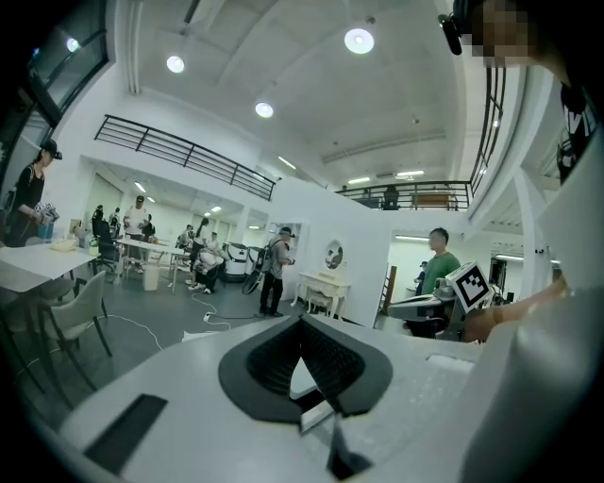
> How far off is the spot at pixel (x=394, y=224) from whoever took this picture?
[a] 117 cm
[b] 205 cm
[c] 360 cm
c
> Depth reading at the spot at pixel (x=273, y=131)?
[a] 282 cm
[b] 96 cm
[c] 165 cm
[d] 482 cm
d
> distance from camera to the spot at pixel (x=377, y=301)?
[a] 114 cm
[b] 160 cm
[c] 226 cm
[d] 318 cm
c
